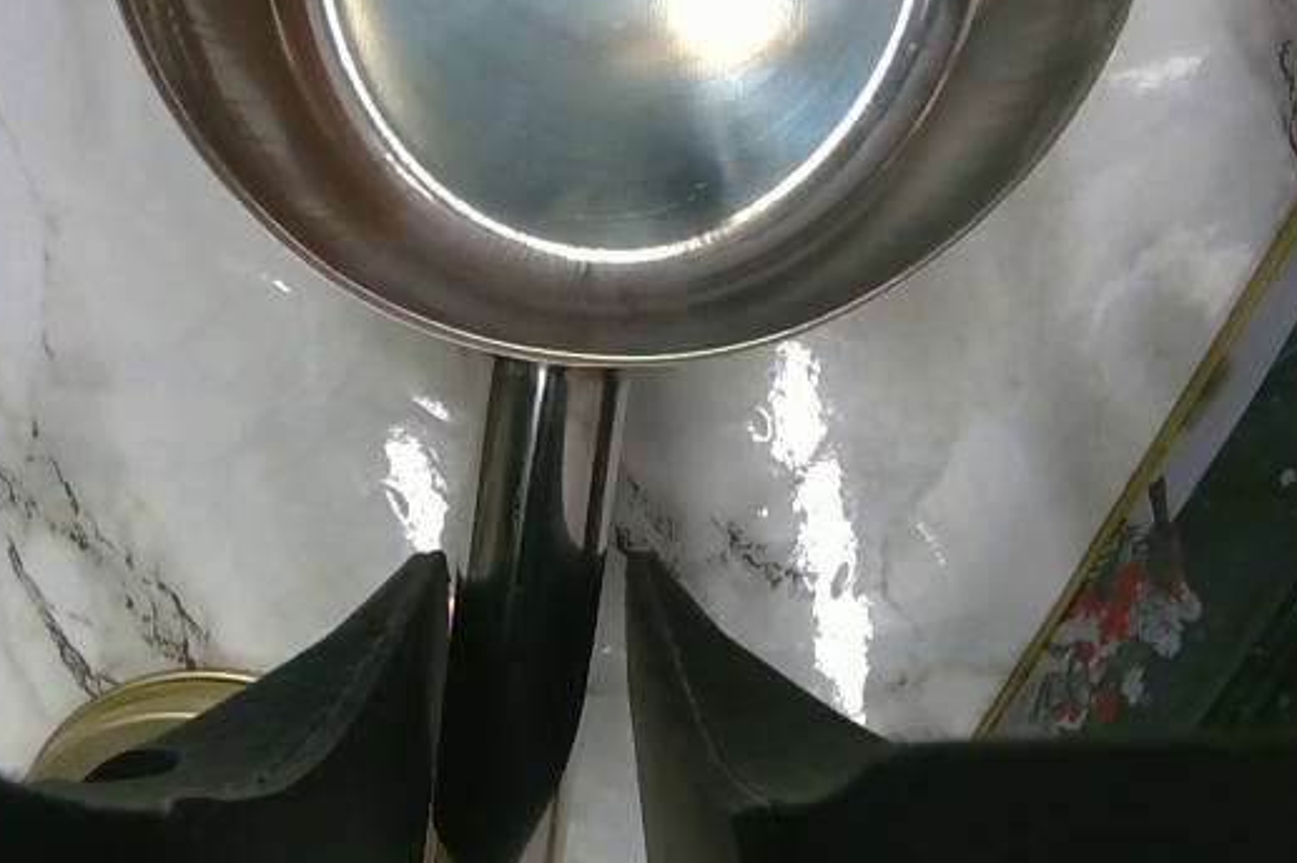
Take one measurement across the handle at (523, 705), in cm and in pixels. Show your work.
Actual size ≈ 2.0 cm
Endpoints: (443, 694), (580, 713)
Size in pixels = √((580 − 443)² + (713 − 694)²) = 138 px
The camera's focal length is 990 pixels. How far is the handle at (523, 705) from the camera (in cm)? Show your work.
Distance from the camera = focal length × actual size / size in pixels = 990 × 2.0 / 138 = 14.3 cm
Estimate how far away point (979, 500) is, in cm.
16.2
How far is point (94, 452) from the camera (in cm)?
16.7
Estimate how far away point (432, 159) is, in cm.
14.9
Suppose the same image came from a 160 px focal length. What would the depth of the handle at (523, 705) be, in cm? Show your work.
Distance from the camera = focal length × actual size / size in pixels = 160 × 2.0 / 138 = 2.3 cm
